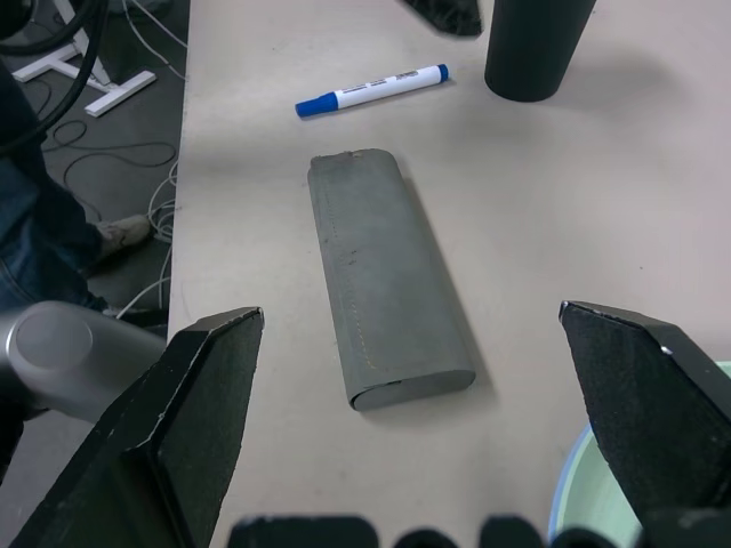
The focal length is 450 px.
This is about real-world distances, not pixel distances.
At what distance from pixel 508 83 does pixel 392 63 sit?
9.6 cm

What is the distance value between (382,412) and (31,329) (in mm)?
305

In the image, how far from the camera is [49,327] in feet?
1.173

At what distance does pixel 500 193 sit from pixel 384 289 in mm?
108

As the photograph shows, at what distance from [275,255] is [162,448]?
0.673 ft

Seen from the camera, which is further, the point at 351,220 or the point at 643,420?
the point at 351,220

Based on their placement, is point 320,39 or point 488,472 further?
point 320,39

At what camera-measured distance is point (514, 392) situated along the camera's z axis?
0.211 m

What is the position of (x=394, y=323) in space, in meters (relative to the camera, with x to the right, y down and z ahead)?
(0.016, 0.023, 0.214)

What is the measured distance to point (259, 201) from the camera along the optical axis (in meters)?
0.285

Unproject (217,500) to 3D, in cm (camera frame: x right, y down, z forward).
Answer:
(-2.5, 3.9, 7.7)

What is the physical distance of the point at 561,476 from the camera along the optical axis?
0.180 meters

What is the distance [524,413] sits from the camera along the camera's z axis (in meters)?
0.205

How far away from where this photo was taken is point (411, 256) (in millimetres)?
231

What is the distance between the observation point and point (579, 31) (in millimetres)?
303

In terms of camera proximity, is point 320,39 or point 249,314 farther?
point 320,39

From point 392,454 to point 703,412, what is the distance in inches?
5.99

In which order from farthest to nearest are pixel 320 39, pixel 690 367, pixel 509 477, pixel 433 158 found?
1. pixel 320 39
2. pixel 433 158
3. pixel 509 477
4. pixel 690 367

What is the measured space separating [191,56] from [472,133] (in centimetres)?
25.2

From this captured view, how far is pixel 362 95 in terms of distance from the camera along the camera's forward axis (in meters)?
0.332

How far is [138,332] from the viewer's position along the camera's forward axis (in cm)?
42.3

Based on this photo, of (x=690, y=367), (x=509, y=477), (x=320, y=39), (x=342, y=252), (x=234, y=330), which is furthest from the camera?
(x=320, y=39)

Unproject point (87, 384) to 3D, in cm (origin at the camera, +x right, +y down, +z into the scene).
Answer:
(-22.6, 9.0, 36.8)
